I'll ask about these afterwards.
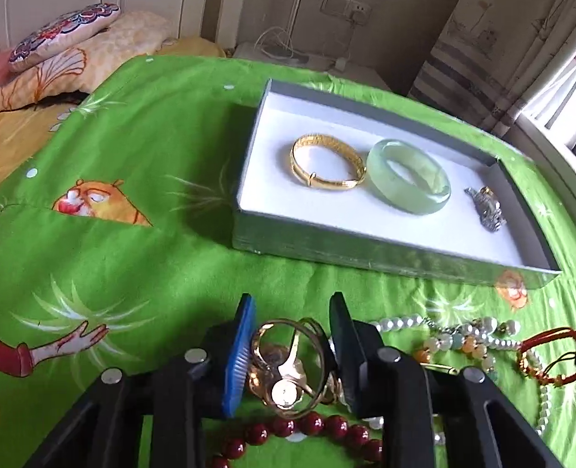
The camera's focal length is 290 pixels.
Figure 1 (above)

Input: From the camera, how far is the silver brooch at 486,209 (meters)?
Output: 0.233 metres
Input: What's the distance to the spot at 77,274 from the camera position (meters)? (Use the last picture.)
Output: 0.120 metres
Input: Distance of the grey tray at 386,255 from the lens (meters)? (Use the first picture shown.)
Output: 0.151 metres
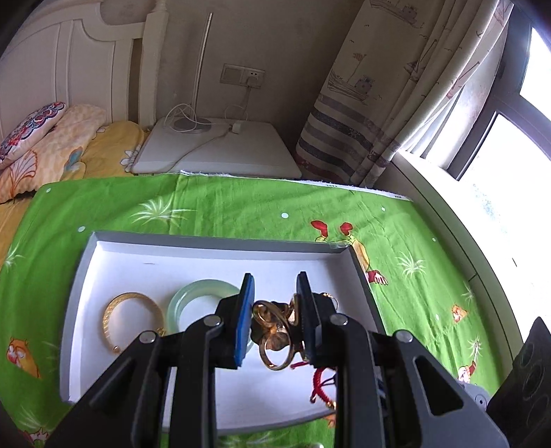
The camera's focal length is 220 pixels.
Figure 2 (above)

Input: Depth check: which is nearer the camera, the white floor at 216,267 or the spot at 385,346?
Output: the spot at 385,346
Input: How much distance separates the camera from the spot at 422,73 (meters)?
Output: 0.370 metres
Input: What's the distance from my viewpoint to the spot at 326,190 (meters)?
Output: 0.369 metres
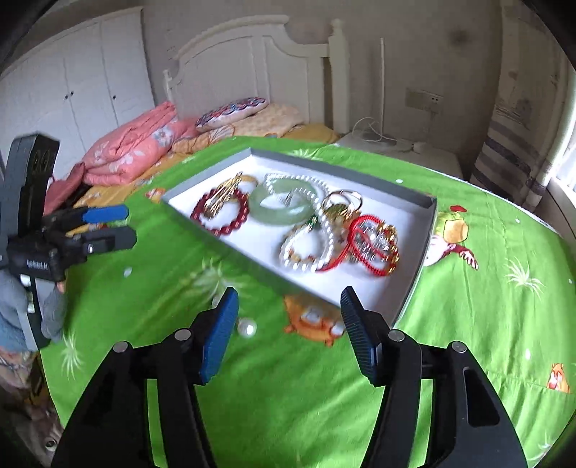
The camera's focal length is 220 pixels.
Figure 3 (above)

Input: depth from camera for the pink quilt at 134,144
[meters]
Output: 0.815 metres
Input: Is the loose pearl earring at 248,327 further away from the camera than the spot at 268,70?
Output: no
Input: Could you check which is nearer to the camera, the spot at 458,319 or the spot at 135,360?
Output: the spot at 135,360
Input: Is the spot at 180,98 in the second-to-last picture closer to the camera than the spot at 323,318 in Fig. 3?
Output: no
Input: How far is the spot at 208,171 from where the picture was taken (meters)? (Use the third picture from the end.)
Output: 0.187 metres
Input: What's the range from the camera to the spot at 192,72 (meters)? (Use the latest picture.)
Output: 1.156 metres
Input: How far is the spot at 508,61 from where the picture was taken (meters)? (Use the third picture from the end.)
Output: 0.507 metres
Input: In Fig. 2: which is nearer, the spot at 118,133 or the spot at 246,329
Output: the spot at 246,329
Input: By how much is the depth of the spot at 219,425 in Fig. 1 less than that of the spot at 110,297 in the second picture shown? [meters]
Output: 0.052 metres
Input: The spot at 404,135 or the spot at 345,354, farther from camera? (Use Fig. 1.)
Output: the spot at 404,135
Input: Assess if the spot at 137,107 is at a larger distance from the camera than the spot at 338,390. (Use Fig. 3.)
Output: yes
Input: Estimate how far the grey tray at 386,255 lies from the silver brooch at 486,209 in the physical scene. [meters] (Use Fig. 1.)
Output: 0.168 metres
